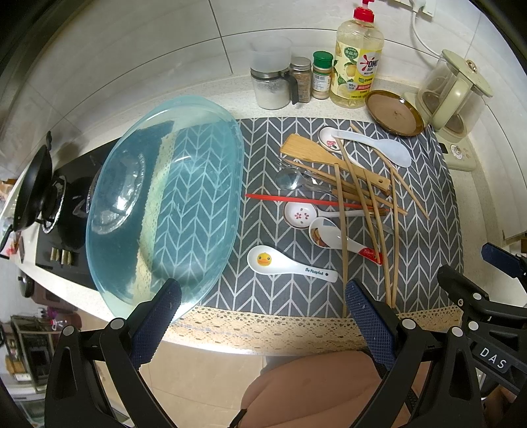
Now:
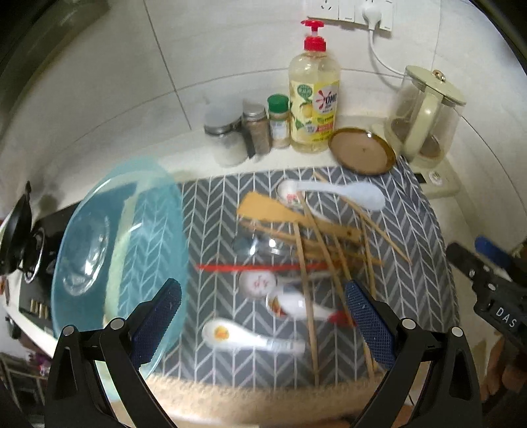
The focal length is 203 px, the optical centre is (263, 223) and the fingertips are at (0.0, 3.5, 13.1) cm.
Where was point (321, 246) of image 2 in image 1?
[357, 188]
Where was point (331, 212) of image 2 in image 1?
[365, 161]
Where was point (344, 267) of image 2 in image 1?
[375, 209]
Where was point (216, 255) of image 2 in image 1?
[261, 187]
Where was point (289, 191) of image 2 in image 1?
[329, 137]
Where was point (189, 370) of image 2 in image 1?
[227, 298]
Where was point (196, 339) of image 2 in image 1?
[238, 266]
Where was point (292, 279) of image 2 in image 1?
[331, 213]
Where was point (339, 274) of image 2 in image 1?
[370, 215]
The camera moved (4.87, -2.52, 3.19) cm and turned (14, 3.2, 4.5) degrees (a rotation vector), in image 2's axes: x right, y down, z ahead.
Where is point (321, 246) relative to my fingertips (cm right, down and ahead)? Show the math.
In image 1: (357, 188)
Lens distortion: too large to triangulate
Depth by eye ≈ 27.6 cm
Right of the camera ≈ 8.2 cm
Down from the camera ≈ 3.3 cm
Offset = (right, down, depth) - fingertips = (8.2, 3.3, 27.6) - (0.0, 3.5, 13.1) = (8.2, -0.2, 14.5) cm
Between the fingers? no
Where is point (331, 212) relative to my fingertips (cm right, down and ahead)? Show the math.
In image 1: (365, 161)
Lens distortion: too large to triangulate
Depth by eye ≈ 32.1 cm
Right of the camera ≈ 11.2 cm
Down from the camera ≈ -1.8 cm
Offset = (right, down, depth) - fingertips = (11.2, -1.8, 32.1) - (0.0, 3.5, 13.1) = (11.2, -5.3, 19.0) cm
Between the fingers? no
